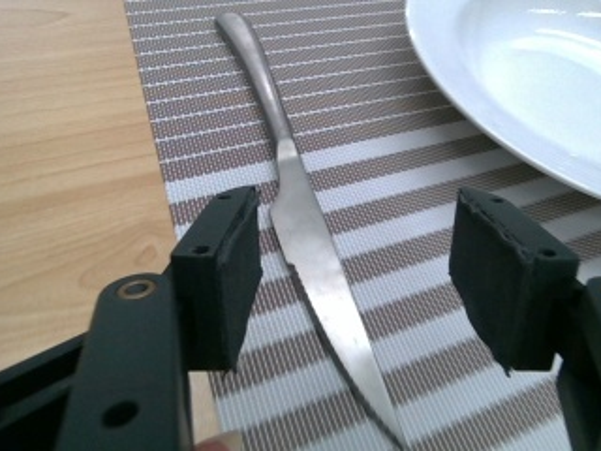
Point 511,318 sits 0.077 metres from the camera.
Point 70,111 sits 0.196 metres from the camera.
Point 539,277 sits 0.071 metres from the camera.
Point 200,391 sits 0.134 metres from the camera.
Point 586,228 sits 0.176 metres from the camera.
Point 194,361 sits 0.082 metres from the camera.
The direct distance between point 539,277 and point 511,318 works out to 0.011 metres.
In camera coordinates, point 438,203 has a depth of 0.179 metres.
